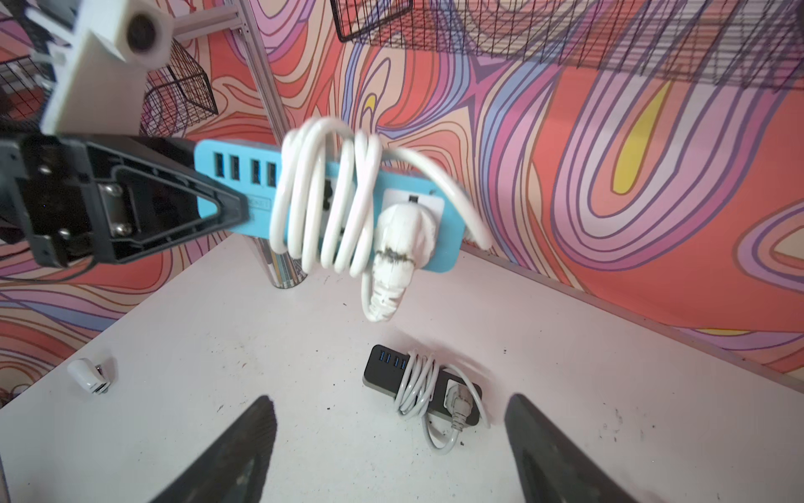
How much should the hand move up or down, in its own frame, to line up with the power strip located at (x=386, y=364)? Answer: down by 21.2 centimeters
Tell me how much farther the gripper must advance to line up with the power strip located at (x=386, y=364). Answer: 21.7 centimeters
